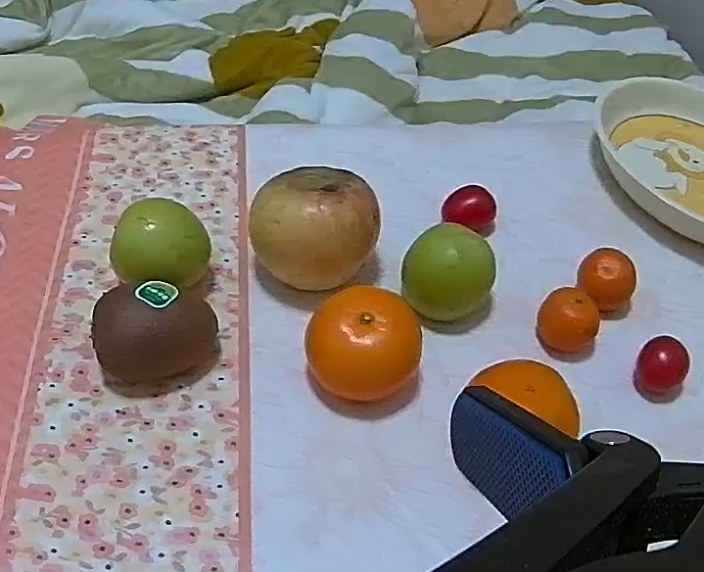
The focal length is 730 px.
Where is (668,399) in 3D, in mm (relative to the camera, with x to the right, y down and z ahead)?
(183, 66, 389)

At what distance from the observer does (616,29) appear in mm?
1092

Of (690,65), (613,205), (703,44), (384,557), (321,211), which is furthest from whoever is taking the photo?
(703,44)

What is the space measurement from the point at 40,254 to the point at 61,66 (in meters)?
0.516

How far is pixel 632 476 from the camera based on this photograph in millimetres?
95

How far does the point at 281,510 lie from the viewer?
0.325 m

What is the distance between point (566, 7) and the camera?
114.9cm

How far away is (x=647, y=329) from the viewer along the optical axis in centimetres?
42.5

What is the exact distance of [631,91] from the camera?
56.8 cm

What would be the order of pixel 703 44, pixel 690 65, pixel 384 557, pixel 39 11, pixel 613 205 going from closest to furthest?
pixel 384 557 < pixel 613 205 < pixel 39 11 < pixel 690 65 < pixel 703 44

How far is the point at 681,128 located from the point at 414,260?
0.333m

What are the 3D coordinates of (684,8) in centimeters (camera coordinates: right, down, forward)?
(67.8, -51.9, 126.6)

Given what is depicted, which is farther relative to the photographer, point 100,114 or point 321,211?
point 100,114

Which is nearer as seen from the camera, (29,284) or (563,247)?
(29,284)

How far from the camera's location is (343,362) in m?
0.348

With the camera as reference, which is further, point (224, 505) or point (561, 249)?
point (561, 249)

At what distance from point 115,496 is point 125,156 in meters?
0.261

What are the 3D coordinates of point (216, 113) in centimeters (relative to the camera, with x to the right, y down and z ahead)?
(-16.0, -20.8, 85.6)

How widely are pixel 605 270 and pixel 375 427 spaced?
16.7 centimetres

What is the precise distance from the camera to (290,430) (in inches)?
13.96

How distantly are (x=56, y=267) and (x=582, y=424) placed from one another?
1.024 ft

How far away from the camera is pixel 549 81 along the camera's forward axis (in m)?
0.984

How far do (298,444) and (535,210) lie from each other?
0.242 meters
